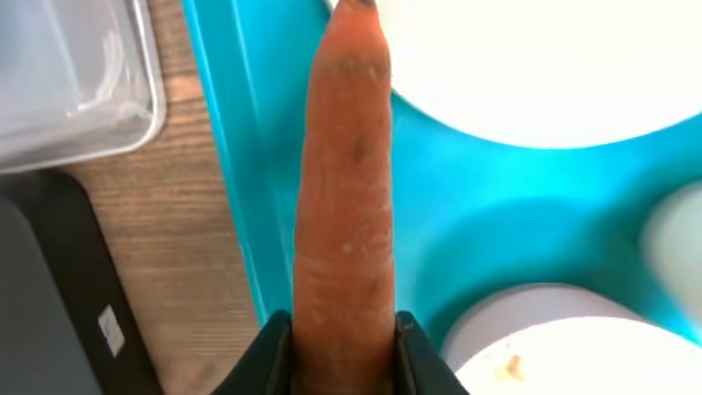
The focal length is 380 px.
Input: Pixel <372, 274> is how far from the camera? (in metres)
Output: 0.076 m
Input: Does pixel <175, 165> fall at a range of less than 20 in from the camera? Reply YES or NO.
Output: YES
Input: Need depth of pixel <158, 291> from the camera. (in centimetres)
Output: 20.8 cm
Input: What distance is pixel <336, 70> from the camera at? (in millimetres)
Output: 80 mm
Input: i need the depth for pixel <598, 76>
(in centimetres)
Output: 14.6 cm
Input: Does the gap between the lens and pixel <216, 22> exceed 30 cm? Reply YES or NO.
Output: NO
